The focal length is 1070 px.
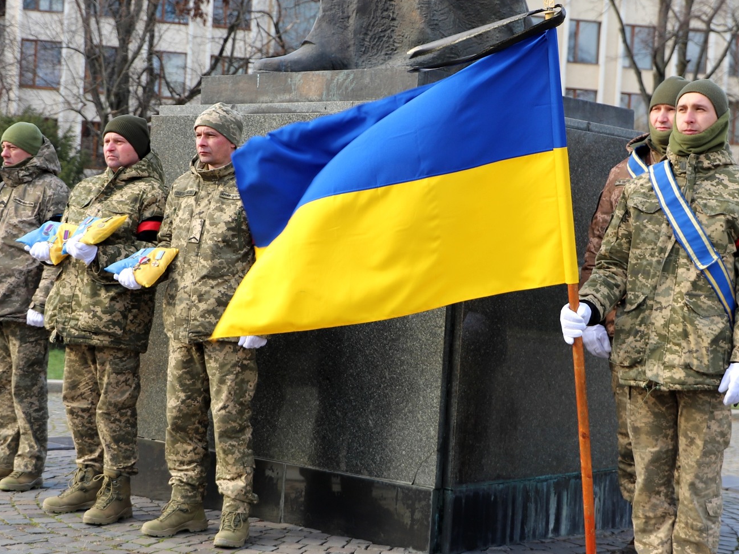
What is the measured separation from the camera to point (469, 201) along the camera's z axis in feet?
14.9

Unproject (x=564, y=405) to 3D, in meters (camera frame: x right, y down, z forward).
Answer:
(1.07, 0.71, 5.86)

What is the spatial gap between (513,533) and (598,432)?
0.90 m

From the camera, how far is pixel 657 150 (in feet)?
17.6

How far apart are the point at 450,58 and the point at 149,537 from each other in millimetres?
2930

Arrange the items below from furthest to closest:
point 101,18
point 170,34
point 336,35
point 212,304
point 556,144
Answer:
point 170,34 → point 101,18 → point 336,35 → point 212,304 → point 556,144

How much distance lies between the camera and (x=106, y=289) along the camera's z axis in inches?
225

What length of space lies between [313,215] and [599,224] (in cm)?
156

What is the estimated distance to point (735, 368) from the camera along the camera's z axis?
420cm

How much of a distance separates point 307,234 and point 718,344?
179 centimetres

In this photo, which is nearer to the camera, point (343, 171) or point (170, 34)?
point (343, 171)

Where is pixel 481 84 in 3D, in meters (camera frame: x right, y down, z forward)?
(0.48, -0.82, 4.57)

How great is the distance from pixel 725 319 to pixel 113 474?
3252 mm

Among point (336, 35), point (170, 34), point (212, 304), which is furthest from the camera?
point (170, 34)

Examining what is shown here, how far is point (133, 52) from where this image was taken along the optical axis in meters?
22.1

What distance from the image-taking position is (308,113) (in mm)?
5768

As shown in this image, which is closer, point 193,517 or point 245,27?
point 193,517

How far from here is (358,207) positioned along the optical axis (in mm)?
4677

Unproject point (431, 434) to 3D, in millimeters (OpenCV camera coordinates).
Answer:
(303, 768, 5223)

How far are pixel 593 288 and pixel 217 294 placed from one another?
1.85 m

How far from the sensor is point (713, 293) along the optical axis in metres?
4.37

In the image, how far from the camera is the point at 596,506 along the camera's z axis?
6.08m
